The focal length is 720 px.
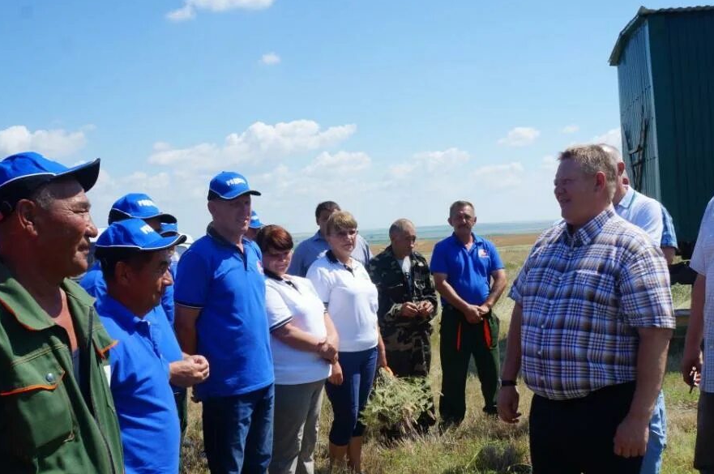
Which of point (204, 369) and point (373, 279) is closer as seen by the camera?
point (204, 369)

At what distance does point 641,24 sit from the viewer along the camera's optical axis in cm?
1036

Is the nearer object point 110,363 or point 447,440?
point 110,363

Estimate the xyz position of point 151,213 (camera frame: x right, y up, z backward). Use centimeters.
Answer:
(-98, 11, -348)

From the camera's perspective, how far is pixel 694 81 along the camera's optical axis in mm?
10072

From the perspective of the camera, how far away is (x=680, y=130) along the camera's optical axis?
10.1 m

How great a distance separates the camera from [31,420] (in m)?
1.72

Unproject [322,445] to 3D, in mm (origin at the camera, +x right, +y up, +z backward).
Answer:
(-300, -1796, -6155)

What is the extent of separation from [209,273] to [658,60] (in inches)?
338

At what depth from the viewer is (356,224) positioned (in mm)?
5041

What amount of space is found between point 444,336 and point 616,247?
3.82 m

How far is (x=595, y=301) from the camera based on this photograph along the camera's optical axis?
2.76 metres

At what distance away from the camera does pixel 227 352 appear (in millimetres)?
3638

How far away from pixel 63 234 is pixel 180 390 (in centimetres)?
297

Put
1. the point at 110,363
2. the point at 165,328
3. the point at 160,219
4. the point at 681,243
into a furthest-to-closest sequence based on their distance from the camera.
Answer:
the point at 681,243, the point at 160,219, the point at 165,328, the point at 110,363

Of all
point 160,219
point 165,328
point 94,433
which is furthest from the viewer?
point 160,219

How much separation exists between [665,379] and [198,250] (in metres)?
6.05

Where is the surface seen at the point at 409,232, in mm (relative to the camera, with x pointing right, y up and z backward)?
(463, 33, -6308)

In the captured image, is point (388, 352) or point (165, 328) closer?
point (165, 328)

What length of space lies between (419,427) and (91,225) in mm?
4632

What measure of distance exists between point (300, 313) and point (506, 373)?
4.57 feet

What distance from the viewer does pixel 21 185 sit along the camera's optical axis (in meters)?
1.90

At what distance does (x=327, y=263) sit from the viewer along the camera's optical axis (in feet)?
16.6
